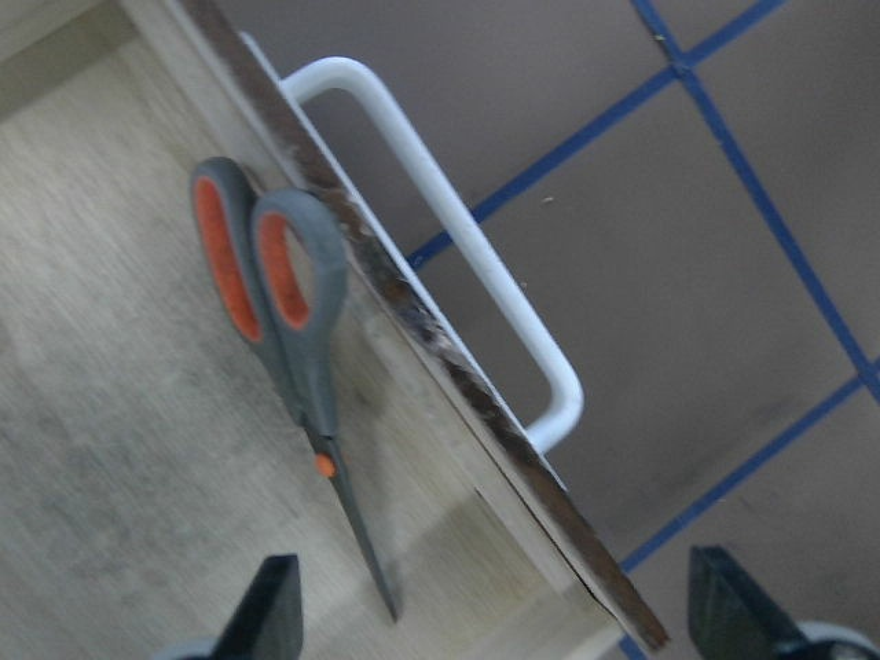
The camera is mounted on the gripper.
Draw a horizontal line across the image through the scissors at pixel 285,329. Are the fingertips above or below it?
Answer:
below
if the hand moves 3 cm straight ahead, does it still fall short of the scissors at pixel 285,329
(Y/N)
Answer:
Y
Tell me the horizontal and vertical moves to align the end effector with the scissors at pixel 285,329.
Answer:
left 7 cm, then up 5 cm
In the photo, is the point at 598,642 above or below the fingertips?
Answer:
below
